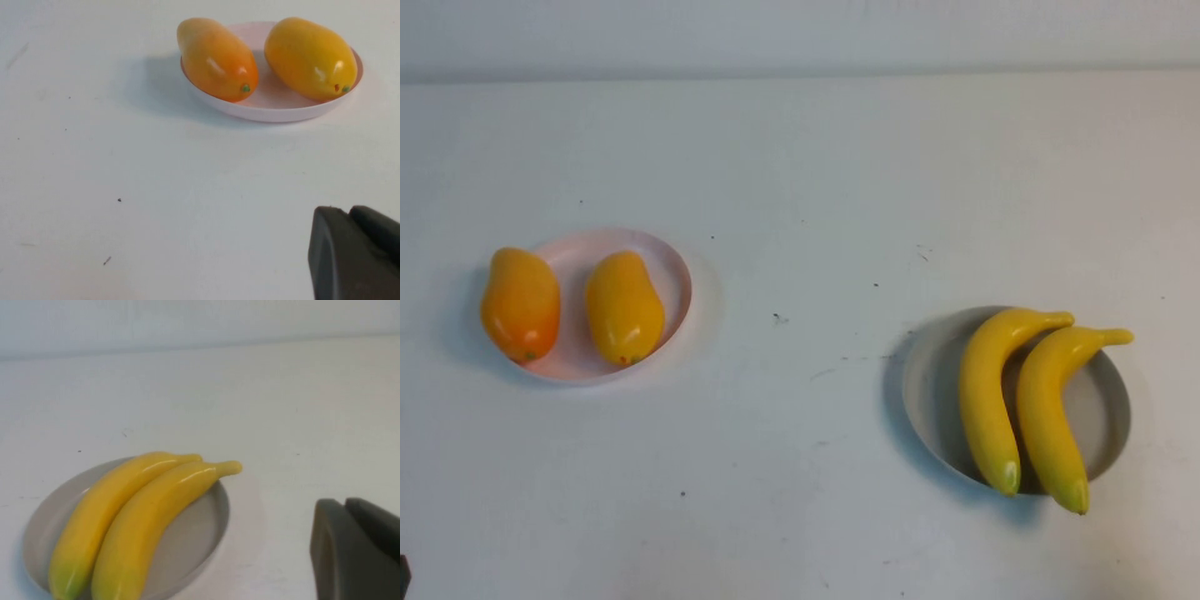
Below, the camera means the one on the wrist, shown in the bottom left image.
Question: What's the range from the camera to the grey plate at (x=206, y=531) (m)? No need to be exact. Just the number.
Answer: 0.33

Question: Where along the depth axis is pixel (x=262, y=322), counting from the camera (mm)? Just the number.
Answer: 710

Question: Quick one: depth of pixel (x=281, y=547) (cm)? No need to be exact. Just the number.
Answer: 32

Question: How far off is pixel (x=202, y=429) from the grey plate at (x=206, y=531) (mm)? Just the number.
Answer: 176

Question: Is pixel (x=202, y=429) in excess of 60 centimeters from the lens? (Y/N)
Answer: N

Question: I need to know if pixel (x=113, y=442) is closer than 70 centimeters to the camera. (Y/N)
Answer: Y

